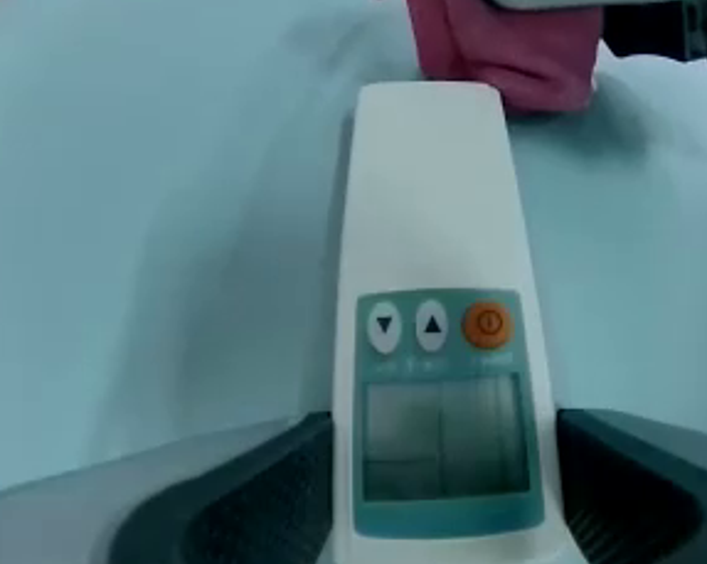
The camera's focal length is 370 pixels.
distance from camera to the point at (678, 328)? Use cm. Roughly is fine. 10
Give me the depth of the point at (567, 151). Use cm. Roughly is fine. 13
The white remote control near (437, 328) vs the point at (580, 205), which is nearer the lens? white remote control near (437, 328)
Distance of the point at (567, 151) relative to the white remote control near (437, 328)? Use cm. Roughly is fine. 10
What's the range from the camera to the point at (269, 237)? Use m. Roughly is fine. 0.13
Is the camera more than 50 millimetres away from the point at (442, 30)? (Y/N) Y
